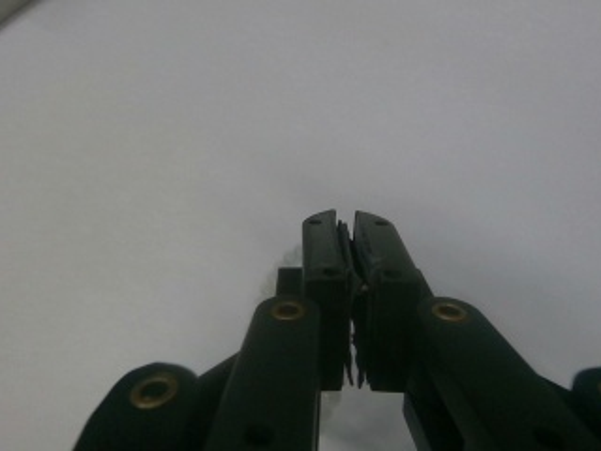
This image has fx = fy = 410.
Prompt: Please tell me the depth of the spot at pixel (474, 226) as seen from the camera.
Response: 17.2 centimetres

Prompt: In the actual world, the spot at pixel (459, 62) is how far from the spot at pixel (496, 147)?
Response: 5.9 centimetres

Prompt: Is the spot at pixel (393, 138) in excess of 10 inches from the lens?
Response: No

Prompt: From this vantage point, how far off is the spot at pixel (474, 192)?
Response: 17.9 centimetres

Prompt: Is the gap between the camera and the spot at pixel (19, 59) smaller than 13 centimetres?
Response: No

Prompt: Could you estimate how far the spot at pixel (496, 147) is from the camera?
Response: 18.9 centimetres

